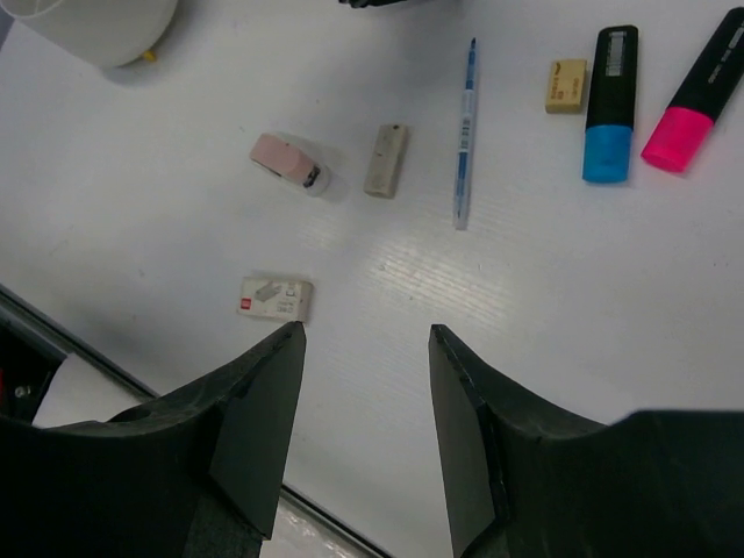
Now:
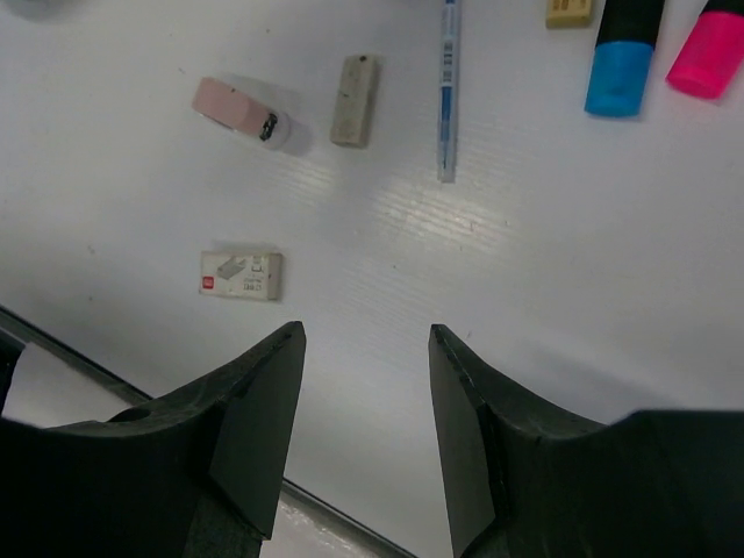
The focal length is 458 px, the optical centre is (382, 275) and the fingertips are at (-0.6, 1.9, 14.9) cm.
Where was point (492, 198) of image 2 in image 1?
[498, 243]
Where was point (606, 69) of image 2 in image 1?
[596, 145]
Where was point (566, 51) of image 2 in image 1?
[562, 131]
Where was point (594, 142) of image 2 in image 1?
[588, 203]
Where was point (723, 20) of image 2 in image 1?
[685, 114]
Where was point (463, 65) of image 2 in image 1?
[477, 136]
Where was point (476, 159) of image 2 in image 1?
[485, 212]
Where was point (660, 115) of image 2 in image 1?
[641, 183]
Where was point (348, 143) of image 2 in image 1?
[378, 193]
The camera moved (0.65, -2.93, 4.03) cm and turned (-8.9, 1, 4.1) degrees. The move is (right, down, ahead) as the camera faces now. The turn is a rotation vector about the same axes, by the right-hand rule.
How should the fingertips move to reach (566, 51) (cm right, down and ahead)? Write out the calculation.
Match in image 1: (562, 131)
Lens distortion: small
With the camera's turn undone = (562, 131) rotated by (8.9, -1, -4.1) degrees = (550, 36)
Shift in x = 550 - 566 = -16 px
Pixels from centre = 550 - 382 = 168 px
Depth = (focal length · move right - pixels from centre · move ahead) / shift = (458 · 0.65 - 168 · 4.03) / (-16) = (297.7 - 677.04) / (-16) = -379.34 / (-16) = 23.7 cm
Right of the camera ≈ 9.7 cm
Down from the camera ≈ -11.7 cm
From the fingertips = (right, down, depth) - fingertips = (9.7, -11.7, 23.7) - (-0.6, 1.9, 14.9) = (10.3, -13.6, 8.8) cm
Between the fingers? no
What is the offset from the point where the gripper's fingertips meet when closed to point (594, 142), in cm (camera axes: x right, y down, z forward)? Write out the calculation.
Match in image 1: (588, 203)
Lens distortion: small
With the camera's turn undone = (588, 203) rotated by (8.9, -1, -4.1) degrees = (578, 114)
Shift in y = 114 - 142 = -28 px
Pixels from centre = 114 - 275 = -161 px
Depth = (focal length · move down - pixels from centre · move ahead) / shift = (458 · (-2.93) - (-161) · 4.03) / (-28) = (-1341.94 - (-648.83)) / (-28) = -693.11 / (-28) = 24.8 cm
Right of the camera ≈ 11.6 cm
Down from the camera ≈ -7.3 cm
From the fingertips = (right, down, depth) - fingertips = (11.6, -7.3, 24.8) - (-0.6, 1.9, 14.9) = (12.2, -9.2, 9.9) cm
Between the fingers? no
